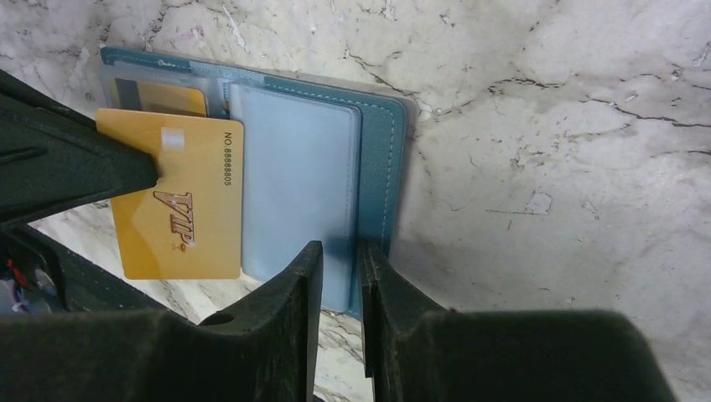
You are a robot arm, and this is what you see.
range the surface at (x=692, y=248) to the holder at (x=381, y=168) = 94 mm
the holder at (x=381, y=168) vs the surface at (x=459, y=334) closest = the surface at (x=459, y=334)
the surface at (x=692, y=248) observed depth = 102 mm
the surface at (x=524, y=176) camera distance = 115 mm
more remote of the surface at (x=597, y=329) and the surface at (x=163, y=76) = the surface at (x=163, y=76)
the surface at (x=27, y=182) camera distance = 131 mm
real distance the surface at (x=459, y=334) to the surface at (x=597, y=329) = 13 mm
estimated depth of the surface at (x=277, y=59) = 139 mm
